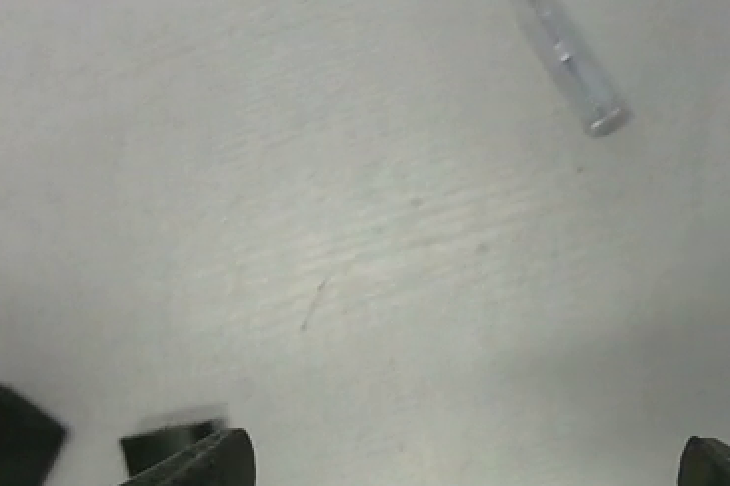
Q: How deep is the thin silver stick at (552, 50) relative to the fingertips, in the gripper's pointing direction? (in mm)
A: around 173 mm
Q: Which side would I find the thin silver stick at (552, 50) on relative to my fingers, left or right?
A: right
